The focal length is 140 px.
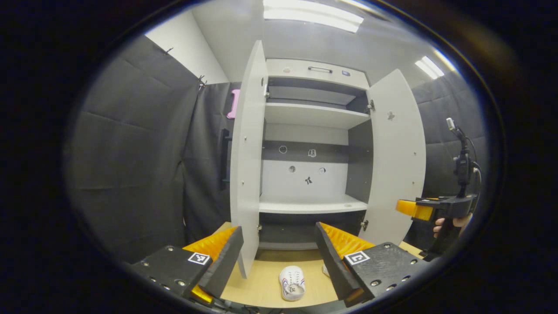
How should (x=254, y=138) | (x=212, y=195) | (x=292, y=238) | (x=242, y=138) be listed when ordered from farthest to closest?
(x=212, y=195) → (x=292, y=238) → (x=254, y=138) → (x=242, y=138)

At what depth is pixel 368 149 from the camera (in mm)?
540

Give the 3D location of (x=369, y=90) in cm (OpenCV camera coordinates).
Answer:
(43.5, -37.3, 49.1)

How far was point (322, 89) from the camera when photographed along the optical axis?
0.613 m

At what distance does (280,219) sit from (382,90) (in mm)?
866

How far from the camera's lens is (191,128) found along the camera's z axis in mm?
740

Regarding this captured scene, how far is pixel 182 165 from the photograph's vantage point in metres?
0.712

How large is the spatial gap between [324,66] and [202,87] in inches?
32.03

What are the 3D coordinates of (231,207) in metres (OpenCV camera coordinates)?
(-0.088, 0.104, 0.235)

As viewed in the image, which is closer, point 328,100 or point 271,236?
point 271,236

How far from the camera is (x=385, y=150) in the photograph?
414mm

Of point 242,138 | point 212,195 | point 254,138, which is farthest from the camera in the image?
point 212,195

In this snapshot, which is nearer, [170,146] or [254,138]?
[254,138]

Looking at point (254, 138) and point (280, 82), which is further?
point (280, 82)

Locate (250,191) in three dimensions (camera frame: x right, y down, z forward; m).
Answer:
(-0.072, 0.095, 0.335)

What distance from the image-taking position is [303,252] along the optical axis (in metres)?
0.539

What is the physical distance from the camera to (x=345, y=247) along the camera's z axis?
0.088 meters

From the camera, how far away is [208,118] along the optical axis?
29.82 inches

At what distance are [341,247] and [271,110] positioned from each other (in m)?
0.580

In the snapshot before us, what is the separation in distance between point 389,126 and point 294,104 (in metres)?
0.386

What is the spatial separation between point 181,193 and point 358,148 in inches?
41.39

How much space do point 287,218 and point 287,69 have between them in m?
0.871

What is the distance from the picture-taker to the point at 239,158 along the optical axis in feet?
0.809
